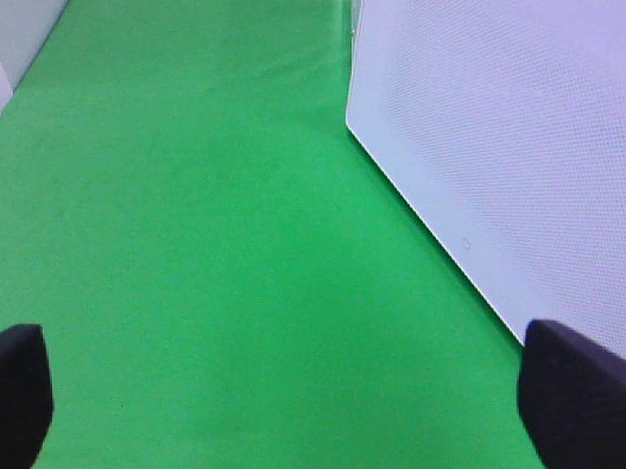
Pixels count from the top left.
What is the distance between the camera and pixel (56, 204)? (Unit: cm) about 49.6 cm
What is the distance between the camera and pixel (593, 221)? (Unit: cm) about 33.0 cm
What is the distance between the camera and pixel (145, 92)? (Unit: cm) about 59.9 cm
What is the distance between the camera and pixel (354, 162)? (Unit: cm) about 54.6 cm
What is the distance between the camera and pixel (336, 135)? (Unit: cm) about 56.9 cm
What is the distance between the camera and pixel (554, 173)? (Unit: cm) about 34.3 cm
